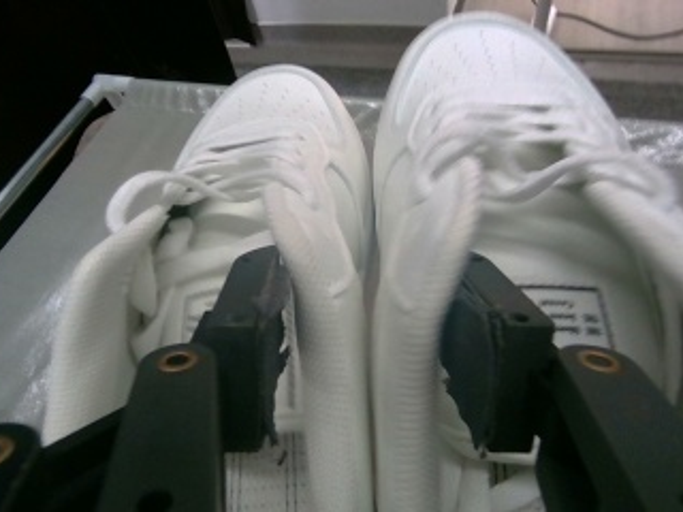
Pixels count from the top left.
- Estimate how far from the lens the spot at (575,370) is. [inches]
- Estimated at 2.6 inches.
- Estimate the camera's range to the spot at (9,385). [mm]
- 243 millimeters.
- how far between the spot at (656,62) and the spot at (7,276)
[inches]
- That's roughly 66.3 inches.
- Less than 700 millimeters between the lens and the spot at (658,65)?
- No
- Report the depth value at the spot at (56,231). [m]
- Its depth is about 0.305 meters.
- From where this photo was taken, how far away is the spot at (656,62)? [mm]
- Estimated at 1394 millimeters.
